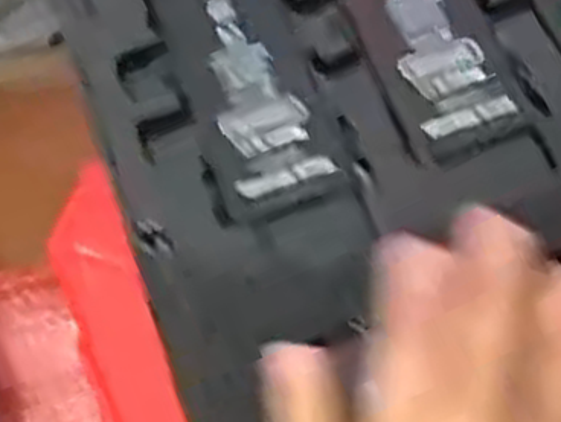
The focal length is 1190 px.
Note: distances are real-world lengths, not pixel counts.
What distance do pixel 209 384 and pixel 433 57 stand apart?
0.439 ft

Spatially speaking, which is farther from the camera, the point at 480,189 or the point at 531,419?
the point at 480,189

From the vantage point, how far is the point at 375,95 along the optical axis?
397mm

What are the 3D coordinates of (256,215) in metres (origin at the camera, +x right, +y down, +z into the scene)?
(-0.007, 0.001, 0.380)

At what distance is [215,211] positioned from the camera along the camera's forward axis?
0.382m

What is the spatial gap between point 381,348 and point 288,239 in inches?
2.34

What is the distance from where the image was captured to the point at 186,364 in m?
0.363

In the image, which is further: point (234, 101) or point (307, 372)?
point (234, 101)

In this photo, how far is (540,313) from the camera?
330 millimetres

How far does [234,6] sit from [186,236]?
3.53 inches

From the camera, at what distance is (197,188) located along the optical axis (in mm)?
385

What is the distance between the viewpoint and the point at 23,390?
1.026 metres

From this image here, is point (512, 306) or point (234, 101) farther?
point (234, 101)

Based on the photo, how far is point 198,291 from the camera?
0.370 metres

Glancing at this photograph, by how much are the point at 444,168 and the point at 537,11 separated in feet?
0.229

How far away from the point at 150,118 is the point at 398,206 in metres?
0.088

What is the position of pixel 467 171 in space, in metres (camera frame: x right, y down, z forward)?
(0.060, -0.013, 0.380)

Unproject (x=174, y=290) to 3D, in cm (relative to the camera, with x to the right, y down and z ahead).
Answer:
(-3.3, 2.4, 37.2)

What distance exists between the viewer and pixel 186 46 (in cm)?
41.1

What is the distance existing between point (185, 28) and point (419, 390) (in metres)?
0.163

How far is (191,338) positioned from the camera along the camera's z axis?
1.198ft
